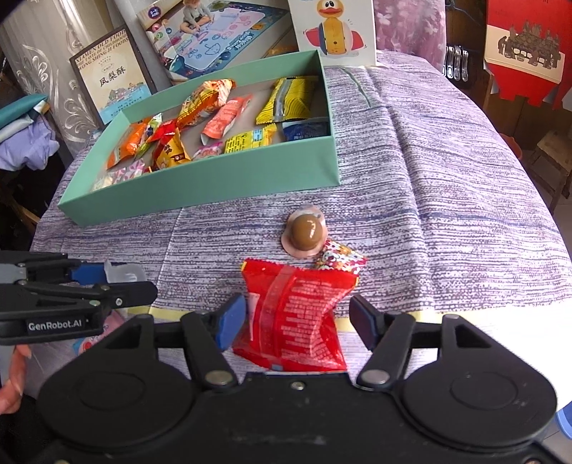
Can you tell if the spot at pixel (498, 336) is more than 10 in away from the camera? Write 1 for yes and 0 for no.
0
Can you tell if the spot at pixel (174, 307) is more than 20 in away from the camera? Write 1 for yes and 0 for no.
0
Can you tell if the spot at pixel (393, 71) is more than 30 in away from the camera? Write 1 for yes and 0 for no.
0
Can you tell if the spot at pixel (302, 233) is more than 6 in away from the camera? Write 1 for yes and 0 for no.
1
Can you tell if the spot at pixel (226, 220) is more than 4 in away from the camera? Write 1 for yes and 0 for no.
1
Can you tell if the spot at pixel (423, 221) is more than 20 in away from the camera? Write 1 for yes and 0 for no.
0
